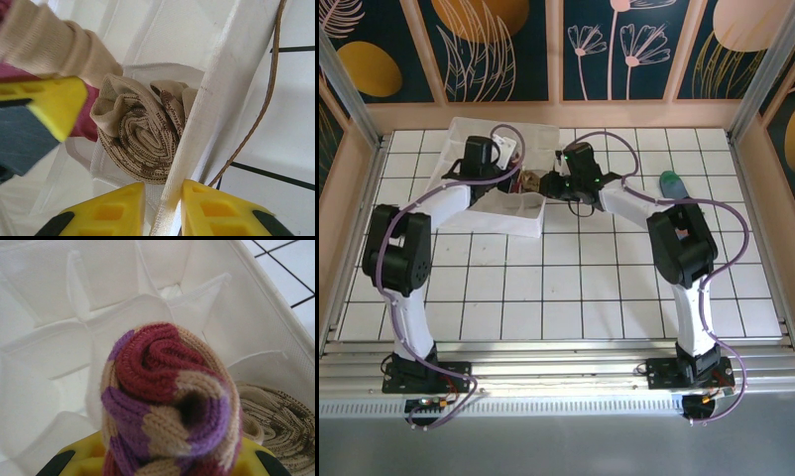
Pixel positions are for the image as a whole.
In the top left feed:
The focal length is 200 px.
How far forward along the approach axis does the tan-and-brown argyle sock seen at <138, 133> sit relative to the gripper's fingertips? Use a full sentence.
Along the tool axis, the tan-and-brown argyle sock seen at <138, 133> sits beyond the tool tip by 34 mm.
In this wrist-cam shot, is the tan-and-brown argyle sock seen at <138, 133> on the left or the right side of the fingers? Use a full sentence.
Relative to my fingers, the tan-and-brown argyle sock seen at <138, 133> is on my left.
